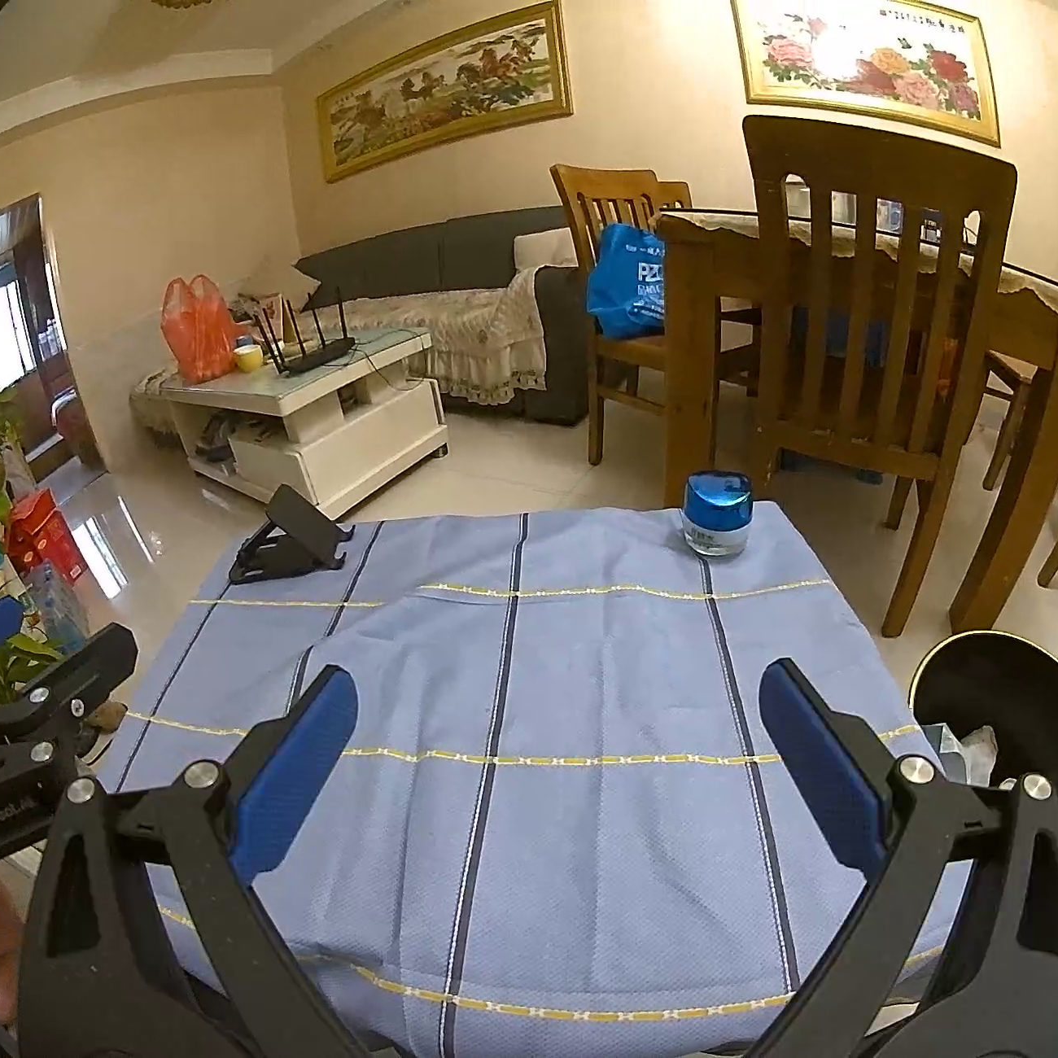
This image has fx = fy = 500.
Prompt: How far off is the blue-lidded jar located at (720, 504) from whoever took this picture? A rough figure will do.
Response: Approx. 42 centimetres.

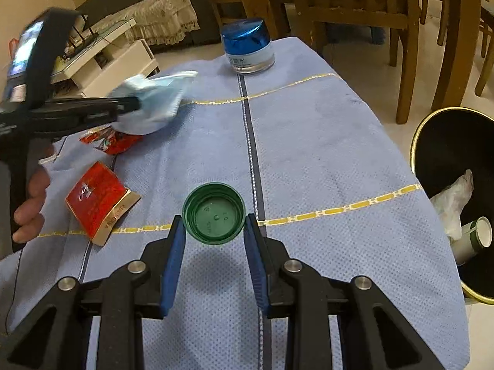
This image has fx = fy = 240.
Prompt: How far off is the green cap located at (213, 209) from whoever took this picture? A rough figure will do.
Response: Approx. 12 centimetres.

